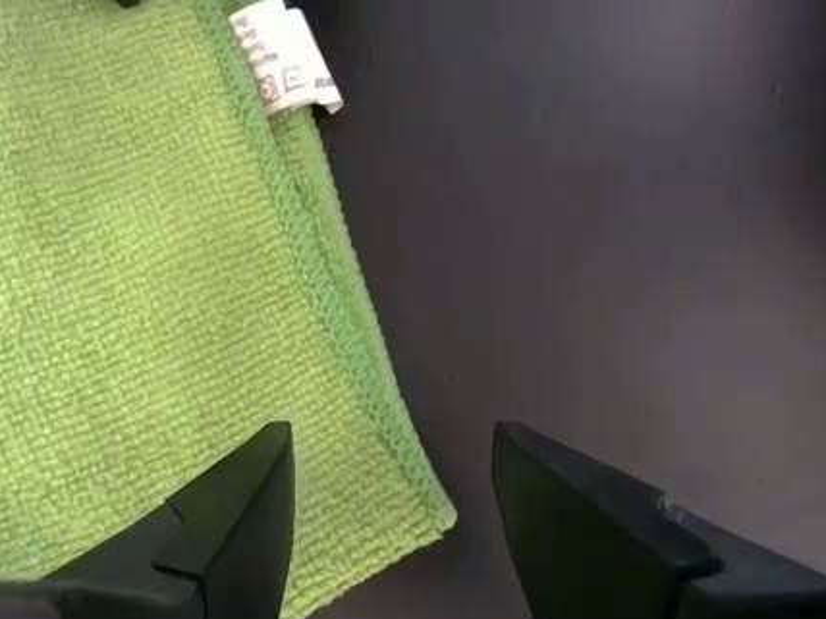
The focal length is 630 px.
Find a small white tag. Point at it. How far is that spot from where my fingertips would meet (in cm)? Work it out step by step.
Where the fingertips would meet: at (399, 462), depth ≈ 11.0 cm
Small white tag: at (290, 70), depth ≈ 13.3 cm
Forward = object depth - fingertip depth = 13.3 - 11.0 = 2.3 cm
Right of the fingertips ≈ -2.1 cm
Down from the fingertips ≈ -7.9 cm
Straight-line distance = √(forward² + right² + down²) = √(2.3² + (-2.1)² + (-7.9)²) = 8.5 cm
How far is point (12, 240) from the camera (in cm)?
12.1
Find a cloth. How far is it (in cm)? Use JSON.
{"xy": [41, 292], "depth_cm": 12.2}
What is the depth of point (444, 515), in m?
0.133
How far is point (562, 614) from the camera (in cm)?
8.1
